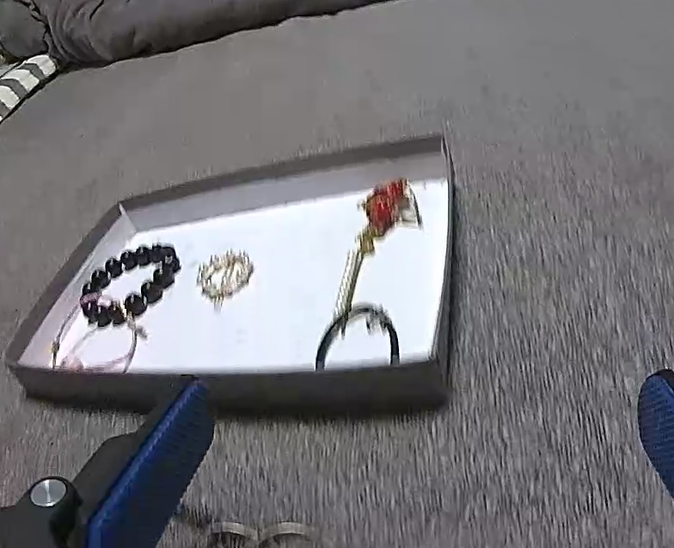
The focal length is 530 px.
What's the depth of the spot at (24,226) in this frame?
54.1 cm
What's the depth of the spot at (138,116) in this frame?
68.3 cm
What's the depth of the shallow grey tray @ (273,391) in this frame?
23.7 cm
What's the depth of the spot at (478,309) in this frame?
26.2 cm
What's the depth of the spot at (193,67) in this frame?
78.1 cm
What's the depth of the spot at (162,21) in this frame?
89.6 cm
